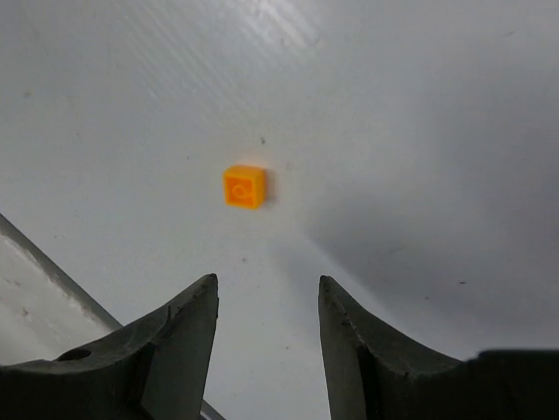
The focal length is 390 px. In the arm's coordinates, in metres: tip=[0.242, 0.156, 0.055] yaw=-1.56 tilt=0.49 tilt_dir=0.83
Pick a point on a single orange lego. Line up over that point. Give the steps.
Single orange lego: pixel (245, 185)
Spot straight below the gripper: (304, 229)
Offset right in the image ≈ -0.026 m
Offset up in the image ≈ 0.022 m
Image right, in the arm's axes = (cos(yaw), sin(yaw)) = (cos(-1.56), sin(-1.56)) = (0.011, -1.000)
Image up, in the arm's axes = (-sin(yaw), cos(yaw)) = (1.000, 0.011)
Move = offset right * image right + offset up * image up = -0.026 * (0.011, -1.000) + 0.022 * (1.000, 0.011) = (0.022, 0.026) m
Goal = tip + move = (0.242, 0.156) + (0.022, 0.026) = (0.264, 0.182) m
Distance to move = sqrt(0.022^2 + 0.026^2) = 0.034 m
Already lined up (within 0.02 m)? 0.034 >= 0.02, so no
